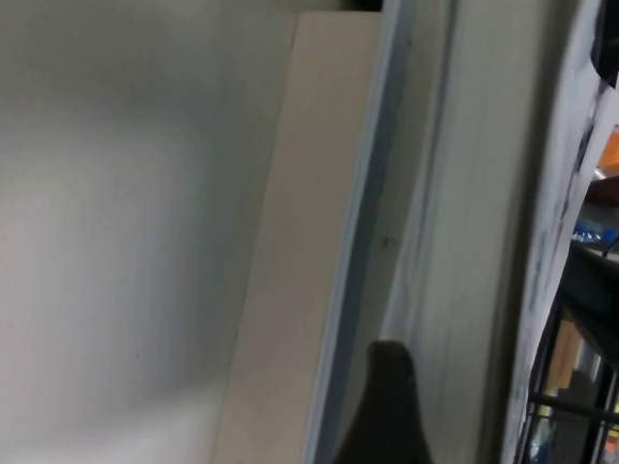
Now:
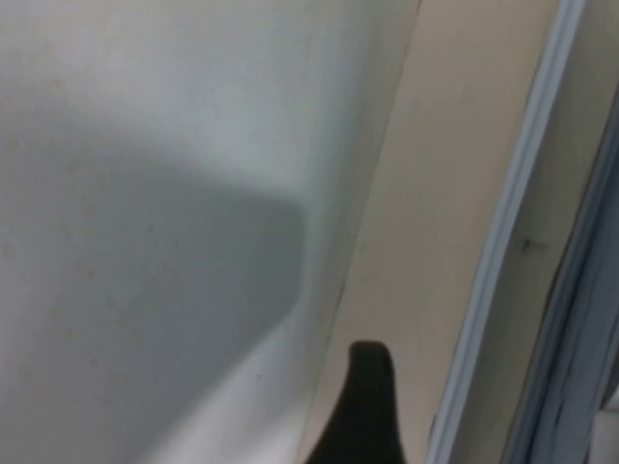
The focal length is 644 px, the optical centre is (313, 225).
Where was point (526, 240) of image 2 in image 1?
[385, 237]
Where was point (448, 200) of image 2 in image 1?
[320, 208]
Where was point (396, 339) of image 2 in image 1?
[286, 327]
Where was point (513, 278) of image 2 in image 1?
[378, 269]
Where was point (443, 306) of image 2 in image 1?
[319, 296]
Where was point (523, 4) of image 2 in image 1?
[366, 43]
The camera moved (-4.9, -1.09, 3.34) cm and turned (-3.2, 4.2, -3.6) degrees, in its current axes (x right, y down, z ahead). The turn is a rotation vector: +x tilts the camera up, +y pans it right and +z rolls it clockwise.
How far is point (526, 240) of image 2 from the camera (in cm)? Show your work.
Same point in image 1: (385, 237)
Lens distortion: small
Without the rotation = (385, 237) rotated by (3.2, -4.2, 3.6) degrees = (338, 204)
Parallax in x = 338 - 526 = -188 px
Pixels from centre = 338 - 313 = 25 px
Depth = (focal length * move right - pixels from centre * move ahead) / parallax = (644 * (-4.9) - 25 * 3.34) / (-188) = (-3155.6 - 83.5) / (-188) = -3239.1 / (-188) = 17.2 cm
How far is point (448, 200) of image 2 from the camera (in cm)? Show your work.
Same point in image 1: (320, 208)
Lens distortion: small
Without the rotation = (320, 208) rotated by (3.2, -4.2, 3.6) degrees = (275, 171)
Parallax in x = 275 - 448 = -173 px
Pixels from centre = 275 - 313 = -38 px
Depth = (focal length * move right - pixels from centre * move ahead) / parallax = (644 * (-4.9) - (-38) * 3.34) / (-173) = (-3155.6 - (-126.92)) / (-173) = -3028.68 / (-173) = 17.5 cm
